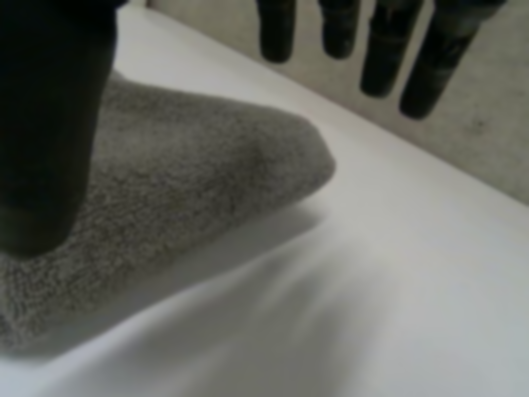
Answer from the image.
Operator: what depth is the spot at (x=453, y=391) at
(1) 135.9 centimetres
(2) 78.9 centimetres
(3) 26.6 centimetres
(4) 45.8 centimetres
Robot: 3
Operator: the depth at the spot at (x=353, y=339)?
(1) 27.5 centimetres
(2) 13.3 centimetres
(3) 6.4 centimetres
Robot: 1
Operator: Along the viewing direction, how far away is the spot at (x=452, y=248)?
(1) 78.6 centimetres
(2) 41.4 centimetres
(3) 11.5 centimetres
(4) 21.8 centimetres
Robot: 2
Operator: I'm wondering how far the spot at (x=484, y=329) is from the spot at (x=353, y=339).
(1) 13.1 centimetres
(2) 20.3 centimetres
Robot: 1
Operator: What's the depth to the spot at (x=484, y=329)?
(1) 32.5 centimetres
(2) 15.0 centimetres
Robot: 1
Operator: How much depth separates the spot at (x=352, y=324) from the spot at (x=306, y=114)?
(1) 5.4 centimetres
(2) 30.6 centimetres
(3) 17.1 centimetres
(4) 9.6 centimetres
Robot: 2
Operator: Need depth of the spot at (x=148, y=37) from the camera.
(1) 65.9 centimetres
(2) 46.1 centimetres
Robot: 1
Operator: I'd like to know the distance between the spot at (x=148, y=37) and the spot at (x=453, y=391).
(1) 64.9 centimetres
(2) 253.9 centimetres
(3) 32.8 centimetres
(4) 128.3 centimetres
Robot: 1
